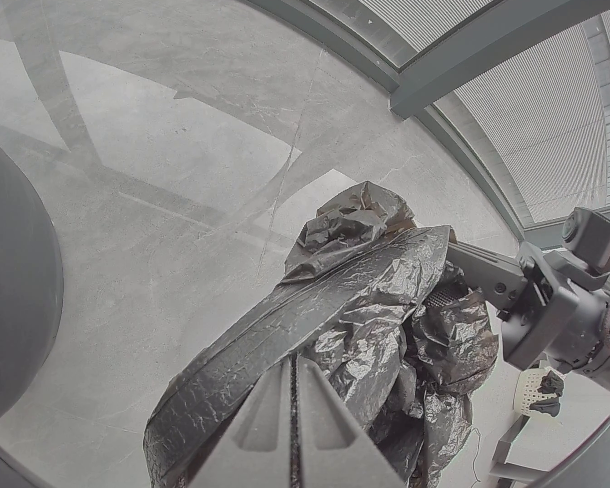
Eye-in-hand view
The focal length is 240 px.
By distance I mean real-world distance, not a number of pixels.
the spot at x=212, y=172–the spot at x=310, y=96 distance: 30.2 centimeters.
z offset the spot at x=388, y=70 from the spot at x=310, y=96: 15.1 centimeters.
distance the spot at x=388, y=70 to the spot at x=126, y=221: 81.7 centimeters.
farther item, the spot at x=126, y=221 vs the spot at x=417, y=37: The spot at x=417, y=37.
